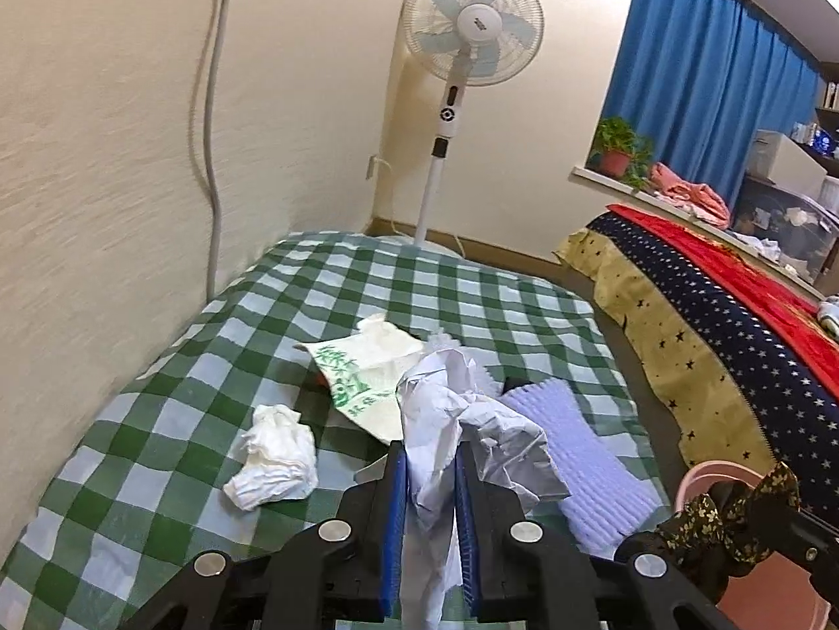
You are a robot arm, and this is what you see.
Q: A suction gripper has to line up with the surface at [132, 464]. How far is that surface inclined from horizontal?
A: 0 deg
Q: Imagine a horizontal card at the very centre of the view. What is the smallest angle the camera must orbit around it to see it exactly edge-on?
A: 30 deg
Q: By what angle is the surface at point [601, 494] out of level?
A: 2 deg
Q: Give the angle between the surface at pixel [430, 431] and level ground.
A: 38 deg
